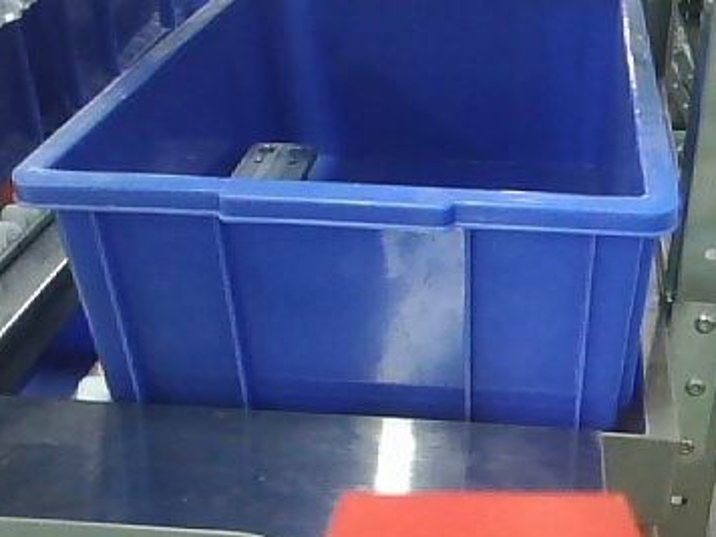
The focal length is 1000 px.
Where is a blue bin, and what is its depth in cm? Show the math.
Pixel: (451, 268)
Opposite edges: (17, 171), (675, 209)
Span in the image = √((675 - 17)² + (209 - 171)²) = 659 px
Physical span ≈ 34.4 cm
Distance = focal length · physical span / span in the image = 1000 · 34.4 / 659 = 52.2 cm
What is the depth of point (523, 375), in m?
0.576
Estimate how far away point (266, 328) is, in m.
0.569
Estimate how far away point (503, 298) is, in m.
0.545
